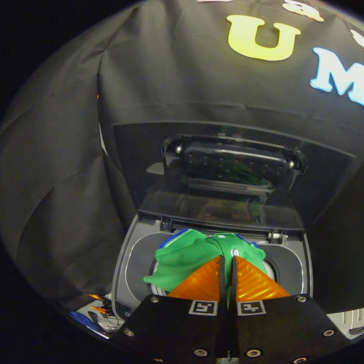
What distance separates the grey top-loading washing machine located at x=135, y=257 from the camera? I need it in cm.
29.1 cm

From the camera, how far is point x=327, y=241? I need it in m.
0.238 m

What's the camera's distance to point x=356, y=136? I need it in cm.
44.6 cm

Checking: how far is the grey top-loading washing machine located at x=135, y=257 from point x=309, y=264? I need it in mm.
351 mm

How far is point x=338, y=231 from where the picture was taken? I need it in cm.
21.1 cm

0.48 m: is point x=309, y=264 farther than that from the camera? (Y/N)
N

